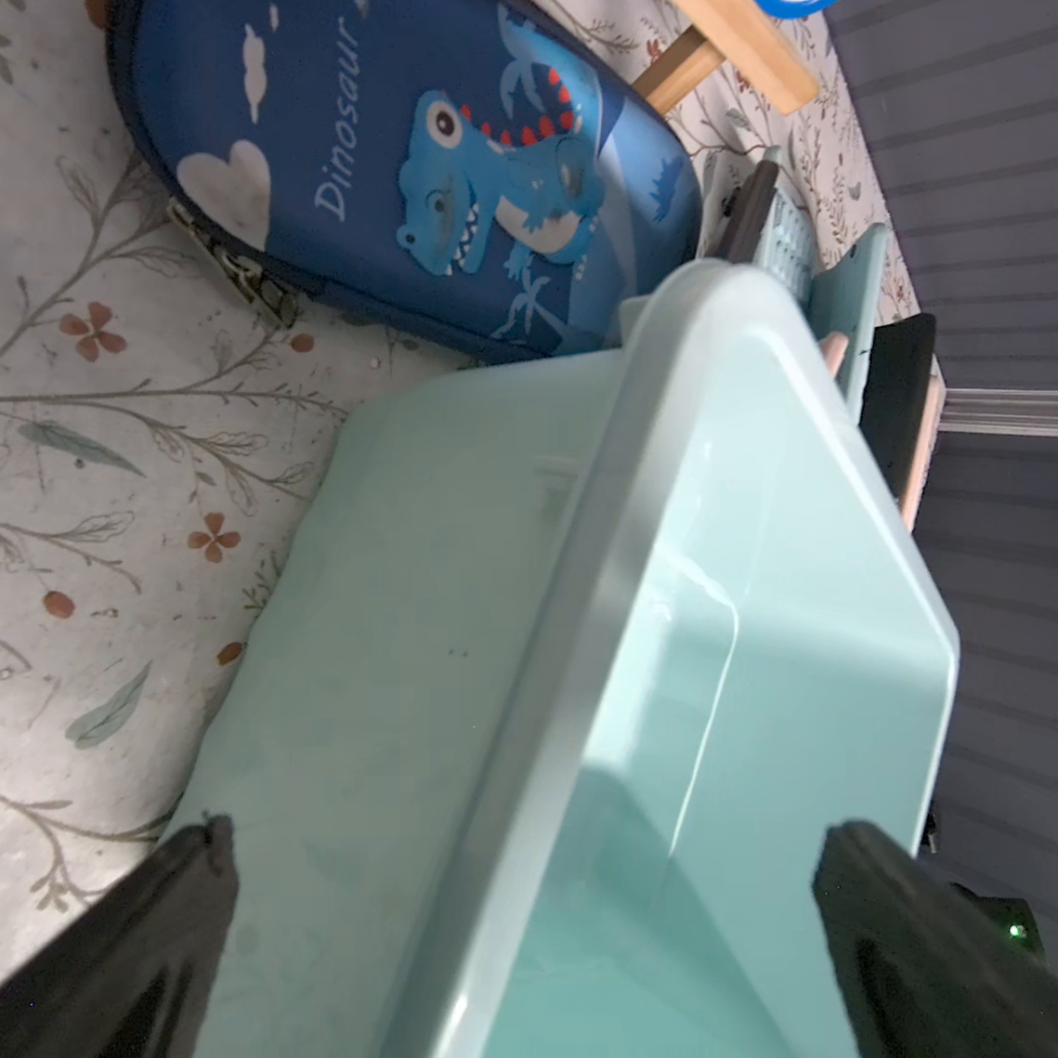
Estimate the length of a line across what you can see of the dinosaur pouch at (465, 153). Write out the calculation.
Real size ≈ 21.7 cm
Edge pixels: (109, 24), (696, 237)
Apparent size = √((696 − 109)² + (237 − 24)²) = 624 px
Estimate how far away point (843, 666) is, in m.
0.311
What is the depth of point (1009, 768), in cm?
67.8
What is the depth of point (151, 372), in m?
0.177
